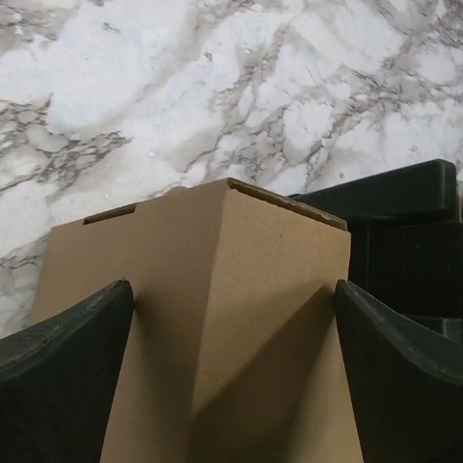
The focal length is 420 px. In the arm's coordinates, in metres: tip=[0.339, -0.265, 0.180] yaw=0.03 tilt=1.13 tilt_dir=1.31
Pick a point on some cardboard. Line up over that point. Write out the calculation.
Cardboard: pixel (230, 256)
Where the gripper would land: (232, 289)
Gap right in the picture ≈ -0.013 m
Gap up in the picture ≈ 0.008 m
Picture right, in the arm's axes = (cos(yaw), sin(yaw)) = (cos(0.03), sin(0.03)) = (1.000, 0.030)
Picture up, in the arm's axes = (-sin(yaw), cos(yaw)) = (-0.030, 1.000)
Move = gap right × picture right + gap up × picture up = -0.013 × (1.000, 0.030) + 0.008 × (-0.030, 1.000) = (-0.013, 0.008) m
Goal = tip + move = (0.339, -0.265) + (-0.013, 0.008) = (0.326, -0.257) m
Length of the move = √((-0.013)² + 0.008²) = 0.015 m
Lined up already (within 0.02 m)? 0.015 < 0.02, so yes
